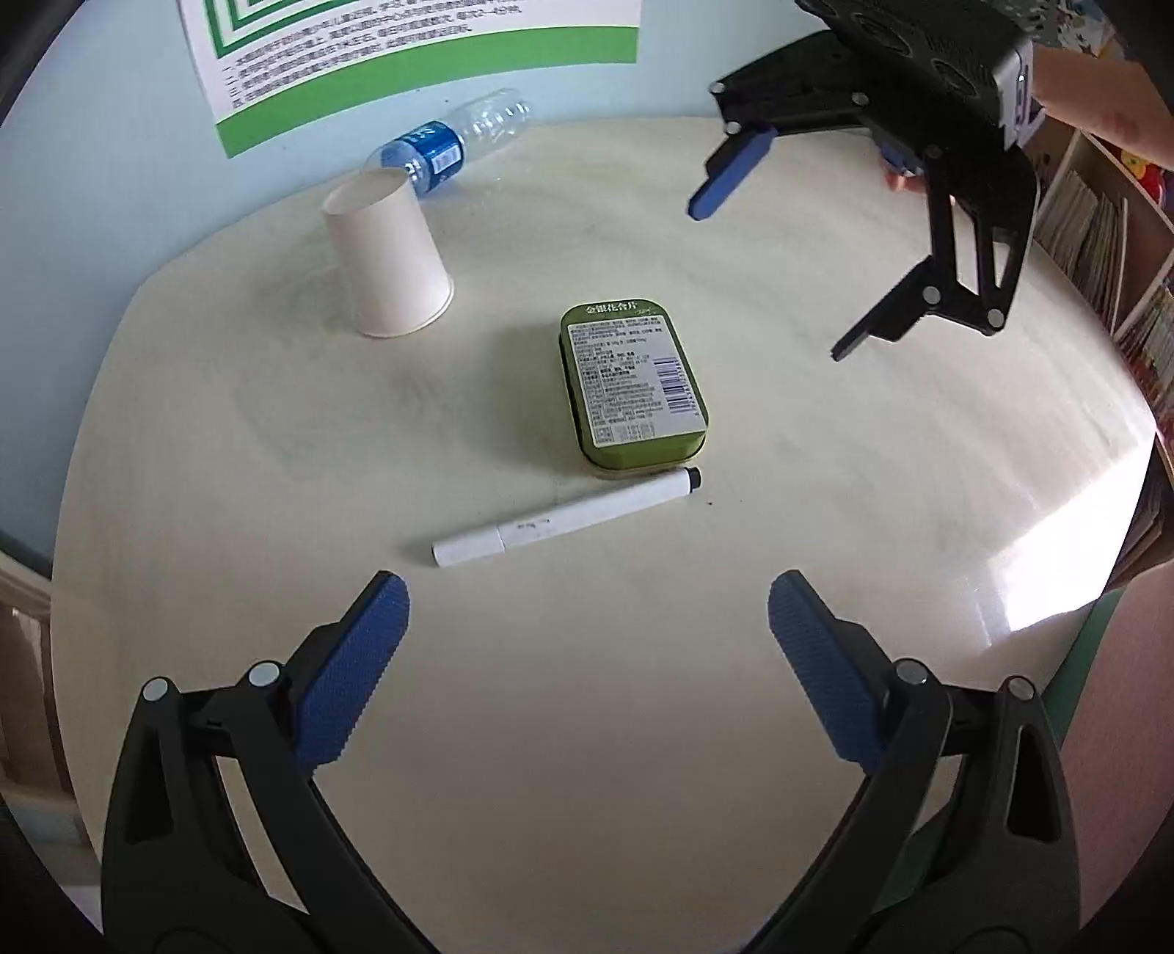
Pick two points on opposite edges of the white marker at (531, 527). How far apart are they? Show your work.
True size ≈ 12.8 cm
Opposite edges: (430, 558), (700, 478)
Size in the image = √((700 - 430)² + (558 - 478)²) = 282 px
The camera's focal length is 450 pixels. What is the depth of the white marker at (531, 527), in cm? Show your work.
Distance from the camera = focal length × true size / size in the image = 450 × 12.8 / 282 = 20.4 cm
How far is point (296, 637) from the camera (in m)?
0.169
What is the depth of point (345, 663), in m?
0.073
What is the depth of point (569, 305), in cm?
26.5
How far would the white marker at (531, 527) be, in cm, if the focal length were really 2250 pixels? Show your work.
Distance from the camera = focal length × true size / size in the image = 2250 × 12.8 / 282 = 102.1 cm
